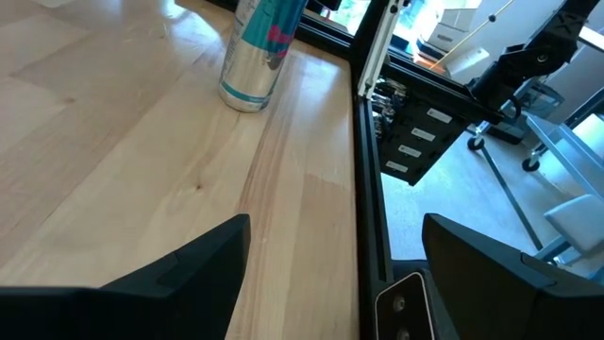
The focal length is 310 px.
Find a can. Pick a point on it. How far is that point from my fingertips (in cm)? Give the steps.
Where the fingertips would meet: at (333, 226), depth ≈ 11.0 cm
Can: at (267, 18), depth ≈ 24.7 cm
Ahead = object depth - fingertip depth = 24.7 - 11.0 = 13.7 cm
Right of the fingertips ≈ -4.0 cm
Down from the fingertips ≈ -14.5 cm
Distance = √(ahead² + right² + down²) = √(13.7² + (-4.0)² + (-14.5)²) = 20.3 cm
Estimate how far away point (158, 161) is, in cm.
21.8
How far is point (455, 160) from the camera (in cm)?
219.1
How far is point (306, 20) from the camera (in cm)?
50.0
